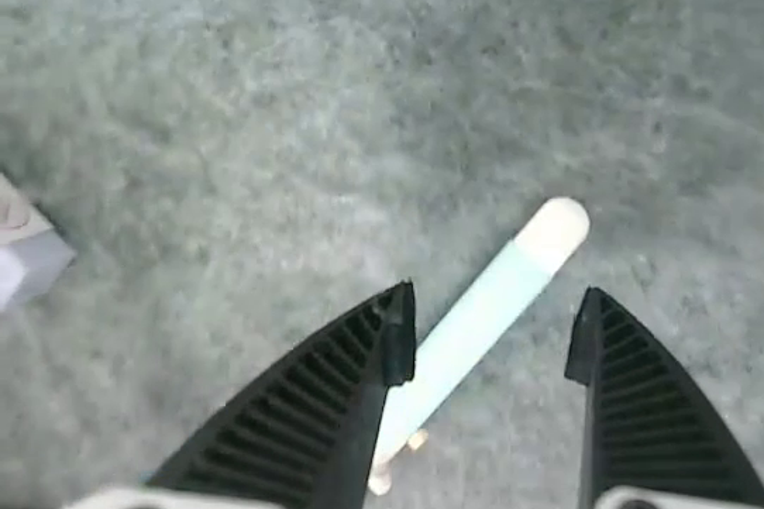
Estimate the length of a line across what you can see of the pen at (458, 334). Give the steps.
Physical span ≈ 1.3 cm
Endpoints: (441, 320), (485, 355)
Span in the image = sqrt((485 - 441)^2 + (355 - 320)^2) = 56 px
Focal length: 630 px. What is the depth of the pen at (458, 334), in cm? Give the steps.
Depth = focal length * physical span / span in the image = 630 * 1.3 / 56 = 14.6 cm
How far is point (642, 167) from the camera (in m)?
0.137
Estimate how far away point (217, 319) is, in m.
0.162
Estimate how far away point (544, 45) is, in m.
0.136
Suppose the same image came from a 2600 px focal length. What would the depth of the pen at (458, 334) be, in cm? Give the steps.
Depth = focal length * physical span / span in the image = 2600 * 1.3 / 56 = 60.4 cm
